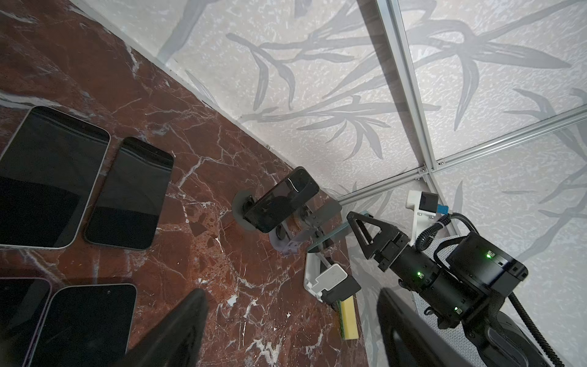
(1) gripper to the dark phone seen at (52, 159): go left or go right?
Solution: Left.
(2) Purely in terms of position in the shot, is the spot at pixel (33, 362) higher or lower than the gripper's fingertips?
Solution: Lower.
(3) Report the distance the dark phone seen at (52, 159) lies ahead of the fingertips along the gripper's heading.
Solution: 15.8 centimetres.
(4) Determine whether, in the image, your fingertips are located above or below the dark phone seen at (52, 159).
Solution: Below.
